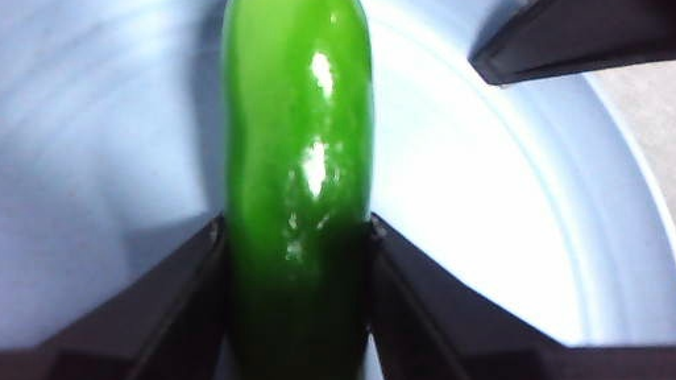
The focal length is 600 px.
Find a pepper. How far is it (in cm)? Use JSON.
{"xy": [297, 58], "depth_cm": 11.6}
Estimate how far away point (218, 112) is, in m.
0.159
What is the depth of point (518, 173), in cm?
17.2
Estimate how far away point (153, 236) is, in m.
0.149
